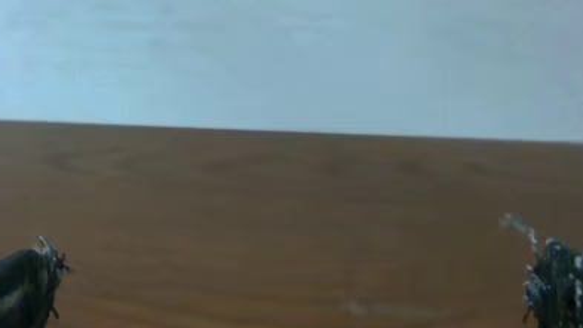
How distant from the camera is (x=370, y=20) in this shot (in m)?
0.560

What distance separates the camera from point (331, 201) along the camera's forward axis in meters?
0.491

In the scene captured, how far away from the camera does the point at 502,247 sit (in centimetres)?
42.9

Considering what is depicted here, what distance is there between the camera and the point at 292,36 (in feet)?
1.892

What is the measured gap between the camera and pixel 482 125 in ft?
1.996

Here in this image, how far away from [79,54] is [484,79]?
514 millimetres

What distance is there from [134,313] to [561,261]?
13.08 inches

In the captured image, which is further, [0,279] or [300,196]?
[300,196]

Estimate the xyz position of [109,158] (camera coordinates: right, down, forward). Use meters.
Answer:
(-0.218, -0.008, 0.570)

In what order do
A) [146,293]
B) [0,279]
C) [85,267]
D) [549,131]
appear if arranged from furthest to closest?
[549,131], [85,267], [146,293], [0,279]

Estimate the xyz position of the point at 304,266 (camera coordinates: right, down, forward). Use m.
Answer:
(0.011, 0.084, 0.408)

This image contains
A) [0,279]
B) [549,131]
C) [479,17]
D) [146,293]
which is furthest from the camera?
[549,131]

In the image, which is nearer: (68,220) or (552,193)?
(68,220)

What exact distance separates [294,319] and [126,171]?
28.2cm

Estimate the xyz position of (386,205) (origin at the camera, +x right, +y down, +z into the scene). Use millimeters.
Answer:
(93, 40, 483)

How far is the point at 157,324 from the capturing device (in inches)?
13.96

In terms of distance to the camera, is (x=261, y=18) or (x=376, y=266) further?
(x=261, y=18)

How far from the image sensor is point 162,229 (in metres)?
0.452

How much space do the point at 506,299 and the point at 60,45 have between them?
578 millimetres

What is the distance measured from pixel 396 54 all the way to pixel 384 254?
26.6cm

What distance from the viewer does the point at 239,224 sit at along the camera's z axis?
456 mm

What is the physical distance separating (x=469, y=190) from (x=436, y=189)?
3.3 centimetres

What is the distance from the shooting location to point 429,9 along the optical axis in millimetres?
550
